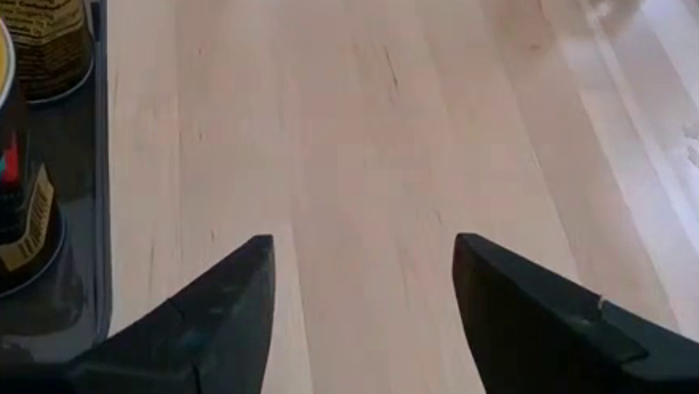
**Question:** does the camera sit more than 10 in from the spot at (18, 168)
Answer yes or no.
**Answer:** No

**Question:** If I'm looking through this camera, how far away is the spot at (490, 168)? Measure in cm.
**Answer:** Depth: 27.4 cm.

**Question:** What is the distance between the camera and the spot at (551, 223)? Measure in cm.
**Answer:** I'd estimate 27.1 cm.

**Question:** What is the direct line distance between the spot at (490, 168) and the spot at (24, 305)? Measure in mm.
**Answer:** 218 mm or so.

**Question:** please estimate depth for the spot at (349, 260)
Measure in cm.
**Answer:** 22.5 cm from the camera.

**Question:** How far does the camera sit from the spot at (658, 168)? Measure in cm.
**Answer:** 31.5 cm or so.

